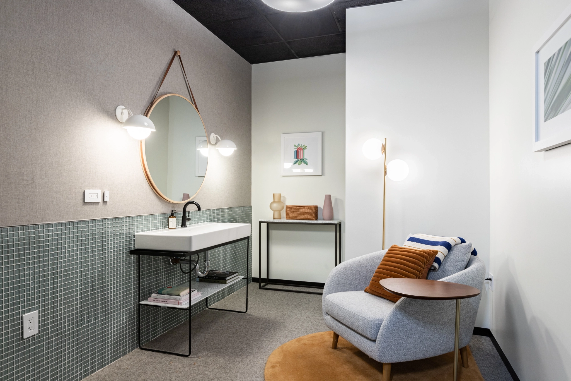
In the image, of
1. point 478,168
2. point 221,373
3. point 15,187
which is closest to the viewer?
point 15,187

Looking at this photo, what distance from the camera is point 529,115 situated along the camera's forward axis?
1832mm

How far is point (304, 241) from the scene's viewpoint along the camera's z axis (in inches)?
162

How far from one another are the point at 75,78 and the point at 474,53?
276 cm

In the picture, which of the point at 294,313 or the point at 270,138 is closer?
the point at 294,313

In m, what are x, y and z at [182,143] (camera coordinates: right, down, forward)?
(-0.84, -0.38, 2.94)

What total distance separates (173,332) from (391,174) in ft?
6.72

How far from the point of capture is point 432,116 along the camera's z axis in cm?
283

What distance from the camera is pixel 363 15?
9.96 ft

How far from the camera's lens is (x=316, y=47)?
3904 millimetres

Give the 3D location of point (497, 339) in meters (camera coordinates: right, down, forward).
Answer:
(1.44, 1.01, 2.45)

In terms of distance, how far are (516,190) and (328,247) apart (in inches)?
88.6

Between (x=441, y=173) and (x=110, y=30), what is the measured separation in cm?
254

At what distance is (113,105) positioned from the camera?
2.29 m

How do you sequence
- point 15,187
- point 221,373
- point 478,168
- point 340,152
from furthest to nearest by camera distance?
point 340,152 → point 478,168 → point 221,373 → point 15,187

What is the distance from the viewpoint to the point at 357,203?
302 centimetres

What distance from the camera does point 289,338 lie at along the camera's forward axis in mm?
2590

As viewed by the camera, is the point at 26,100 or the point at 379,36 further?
the point at 379,36

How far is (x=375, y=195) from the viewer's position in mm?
2965

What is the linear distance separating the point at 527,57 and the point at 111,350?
2910 mm

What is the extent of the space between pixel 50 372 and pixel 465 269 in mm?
2327

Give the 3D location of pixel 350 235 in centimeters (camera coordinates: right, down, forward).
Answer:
(55, 38, 304)

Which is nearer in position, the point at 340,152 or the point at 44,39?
the point at 44,39
